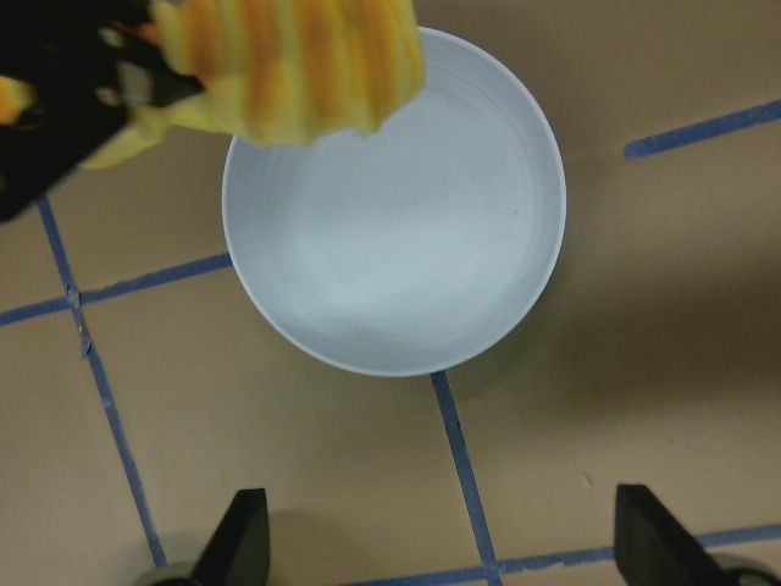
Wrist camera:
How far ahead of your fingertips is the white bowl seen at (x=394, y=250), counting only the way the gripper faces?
7.7 inches
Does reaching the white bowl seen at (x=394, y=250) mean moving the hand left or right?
left
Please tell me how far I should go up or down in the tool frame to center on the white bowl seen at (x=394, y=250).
up by 2.5 inches
